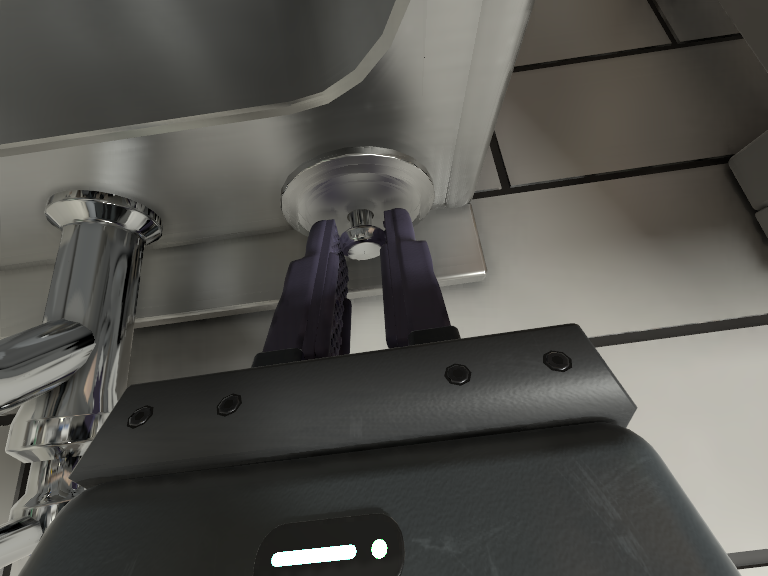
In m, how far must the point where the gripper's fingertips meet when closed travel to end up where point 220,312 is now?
0.106

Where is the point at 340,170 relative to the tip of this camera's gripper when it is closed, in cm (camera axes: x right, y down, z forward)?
(-0.7, -2.2, -2.8)

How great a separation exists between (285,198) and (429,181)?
0.059 metres

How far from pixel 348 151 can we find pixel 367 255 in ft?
0.142

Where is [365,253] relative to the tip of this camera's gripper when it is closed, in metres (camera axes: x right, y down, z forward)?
(0.001, 0.006, -0.009)

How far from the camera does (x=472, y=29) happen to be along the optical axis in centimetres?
11.0

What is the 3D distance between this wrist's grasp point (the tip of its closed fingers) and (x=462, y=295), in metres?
0.082

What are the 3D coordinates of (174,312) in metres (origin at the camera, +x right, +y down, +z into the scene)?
(-0.123, 0.014, 0.198)

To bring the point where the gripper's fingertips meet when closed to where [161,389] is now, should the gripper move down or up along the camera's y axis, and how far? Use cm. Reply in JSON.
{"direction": "down", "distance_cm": 4.1}

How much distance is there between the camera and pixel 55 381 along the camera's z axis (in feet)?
0.428

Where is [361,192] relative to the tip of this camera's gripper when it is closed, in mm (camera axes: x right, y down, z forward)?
(0, -18, -17)

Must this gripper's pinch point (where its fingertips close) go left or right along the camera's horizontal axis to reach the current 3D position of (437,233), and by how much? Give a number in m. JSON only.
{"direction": "right", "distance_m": 0.041}

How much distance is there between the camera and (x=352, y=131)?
14.4 centimetres

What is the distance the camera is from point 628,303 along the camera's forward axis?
0.198 meters

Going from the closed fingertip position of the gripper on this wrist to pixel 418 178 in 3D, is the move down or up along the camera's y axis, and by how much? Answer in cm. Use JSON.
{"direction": "up", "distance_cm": 2.3}

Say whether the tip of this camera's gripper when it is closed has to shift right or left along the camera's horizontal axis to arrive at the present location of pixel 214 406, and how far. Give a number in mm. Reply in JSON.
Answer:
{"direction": "left", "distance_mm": 24}

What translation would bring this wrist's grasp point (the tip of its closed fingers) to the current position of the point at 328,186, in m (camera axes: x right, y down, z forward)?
(-0.013, -0.018, -0.022)

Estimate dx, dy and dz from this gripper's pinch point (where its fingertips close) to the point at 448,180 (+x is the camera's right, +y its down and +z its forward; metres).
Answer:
(0.044, -0.038, 0.033)

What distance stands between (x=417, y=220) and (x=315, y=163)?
60 mm

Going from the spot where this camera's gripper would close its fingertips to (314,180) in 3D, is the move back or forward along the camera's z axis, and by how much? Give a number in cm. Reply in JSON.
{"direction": "back", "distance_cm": 2.5}
